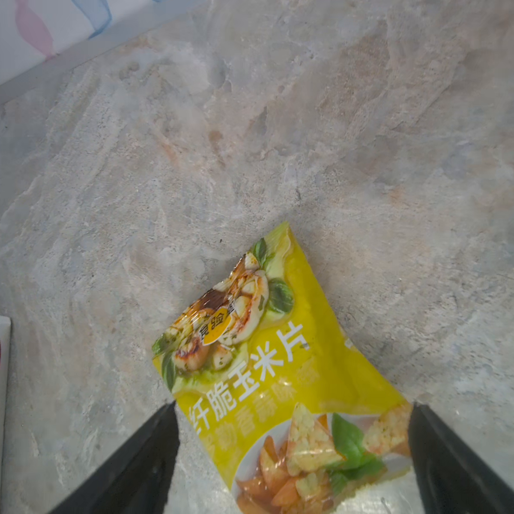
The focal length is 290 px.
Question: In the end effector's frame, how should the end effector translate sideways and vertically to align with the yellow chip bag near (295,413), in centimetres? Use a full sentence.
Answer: Aligning the claw with the yellow chip bag near (295,413) in gripper coordinates takes 0.2cm to the right and 4.5cm down.

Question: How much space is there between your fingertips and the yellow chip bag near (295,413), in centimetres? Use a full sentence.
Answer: The yellow chip bag near (295,413) sits 5.7cm from the gripper's fingertips.

